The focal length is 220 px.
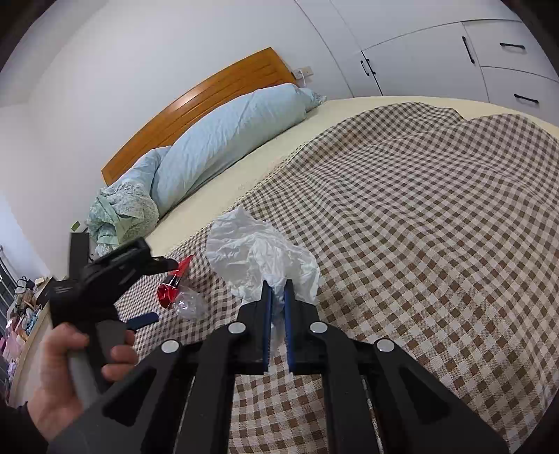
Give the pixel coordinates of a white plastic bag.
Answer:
(258, 251)

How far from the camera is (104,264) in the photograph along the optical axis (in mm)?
164

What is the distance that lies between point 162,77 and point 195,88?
0.33 metres

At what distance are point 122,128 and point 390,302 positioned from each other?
2.00 m

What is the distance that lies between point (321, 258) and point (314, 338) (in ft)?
0.48

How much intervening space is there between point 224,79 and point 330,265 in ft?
5.28

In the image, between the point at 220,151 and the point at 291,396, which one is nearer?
the point at 291,396

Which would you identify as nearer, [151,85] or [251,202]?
[251,202]

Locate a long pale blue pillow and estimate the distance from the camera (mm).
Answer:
(223,139), 847 mm

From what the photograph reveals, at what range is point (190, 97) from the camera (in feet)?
4.16

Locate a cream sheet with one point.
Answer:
(244, 167)

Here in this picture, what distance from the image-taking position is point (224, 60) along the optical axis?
1.21m

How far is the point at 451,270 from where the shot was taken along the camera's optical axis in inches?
4.82

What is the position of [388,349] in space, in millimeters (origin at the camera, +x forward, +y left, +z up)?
(61, -39, -42)

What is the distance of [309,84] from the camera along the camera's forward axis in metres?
1.41

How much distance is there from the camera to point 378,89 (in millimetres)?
1122

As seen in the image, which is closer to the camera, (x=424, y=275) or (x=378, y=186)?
(x=424, y=275)

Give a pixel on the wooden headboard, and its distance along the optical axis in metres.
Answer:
[209, 94], 1.278 metres

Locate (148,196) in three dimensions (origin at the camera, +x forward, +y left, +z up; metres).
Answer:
(0.811, 0.564, 0.153)

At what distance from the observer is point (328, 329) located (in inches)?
2.96

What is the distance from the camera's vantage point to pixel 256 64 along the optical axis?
1.23 meters

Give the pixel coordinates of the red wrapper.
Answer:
(173, 284)

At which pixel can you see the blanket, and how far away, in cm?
(419, 227), 17.0 cm
